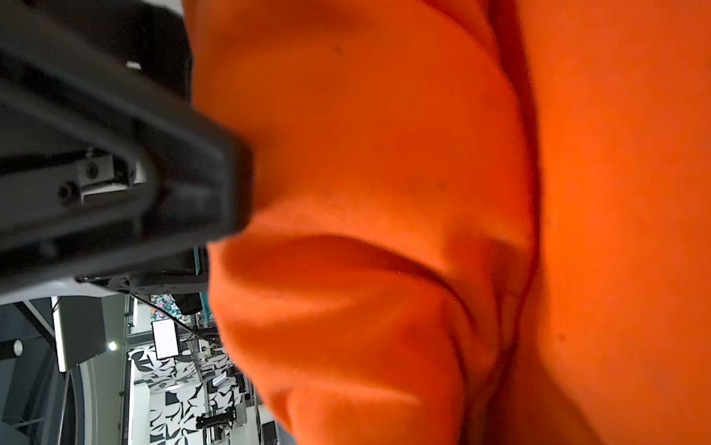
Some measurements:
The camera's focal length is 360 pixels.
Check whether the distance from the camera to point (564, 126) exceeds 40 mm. yes
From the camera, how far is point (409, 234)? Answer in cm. 6.0 cm
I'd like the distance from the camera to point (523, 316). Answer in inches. 2.8 in
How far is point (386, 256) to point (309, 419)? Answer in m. 0.032 m
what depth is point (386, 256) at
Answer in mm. 63 mm
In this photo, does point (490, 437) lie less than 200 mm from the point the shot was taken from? yes
